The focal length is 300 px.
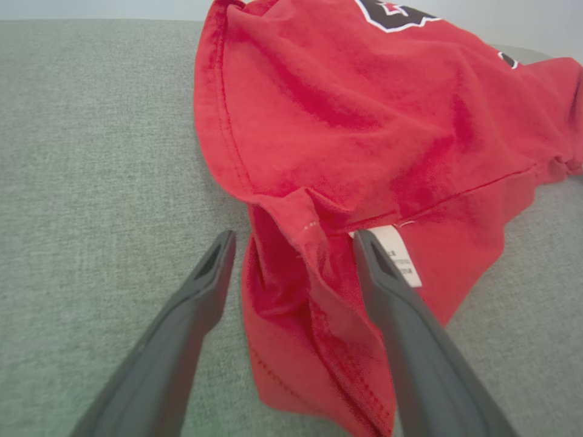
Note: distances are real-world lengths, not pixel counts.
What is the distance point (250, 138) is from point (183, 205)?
47 millimetres

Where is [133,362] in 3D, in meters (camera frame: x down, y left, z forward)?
(0.031, 0.034, 0.060)

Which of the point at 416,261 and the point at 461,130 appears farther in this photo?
the point at 461,130

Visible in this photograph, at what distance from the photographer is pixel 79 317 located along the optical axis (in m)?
0.100

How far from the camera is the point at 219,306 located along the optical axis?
0.283ft

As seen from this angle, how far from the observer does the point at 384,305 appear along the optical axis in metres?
0.077

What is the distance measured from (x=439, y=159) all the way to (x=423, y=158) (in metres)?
0.012

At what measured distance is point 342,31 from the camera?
0.174 metres

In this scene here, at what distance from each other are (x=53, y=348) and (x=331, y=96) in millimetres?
161

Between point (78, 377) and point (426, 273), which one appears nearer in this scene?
point (78, 377)

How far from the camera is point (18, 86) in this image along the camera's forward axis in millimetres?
170

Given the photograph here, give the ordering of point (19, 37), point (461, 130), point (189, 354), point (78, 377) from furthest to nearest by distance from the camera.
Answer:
point (19, 37)
point (461, 130)
point (78, 377)
point (189, 354)

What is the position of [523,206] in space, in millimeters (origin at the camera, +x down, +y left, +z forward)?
(-8, -144, 178)

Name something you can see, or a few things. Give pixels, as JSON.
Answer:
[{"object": "care label", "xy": [403, 260]}]

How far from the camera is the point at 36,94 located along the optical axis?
0.547ft

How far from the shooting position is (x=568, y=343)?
0.437ft

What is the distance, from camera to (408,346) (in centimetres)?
6.5

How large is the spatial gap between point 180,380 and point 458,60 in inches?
8.03
